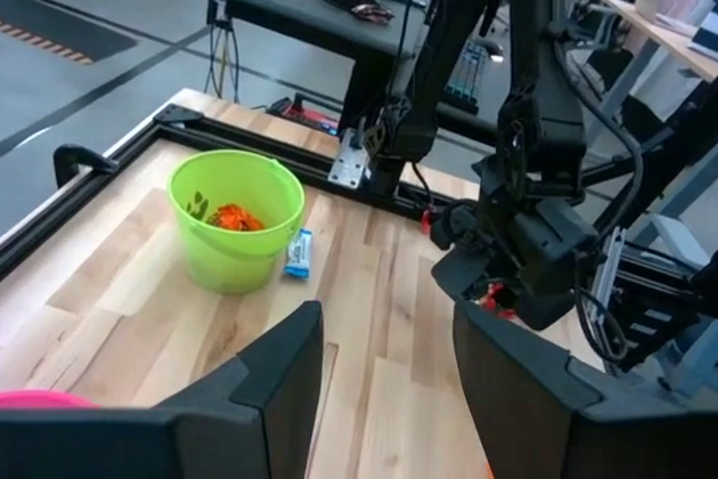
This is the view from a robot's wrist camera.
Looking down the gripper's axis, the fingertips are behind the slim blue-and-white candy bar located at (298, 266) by 16 in.
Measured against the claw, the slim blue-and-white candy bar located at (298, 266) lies left.
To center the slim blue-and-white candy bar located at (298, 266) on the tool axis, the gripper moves 3 in to the left and 6 in down.
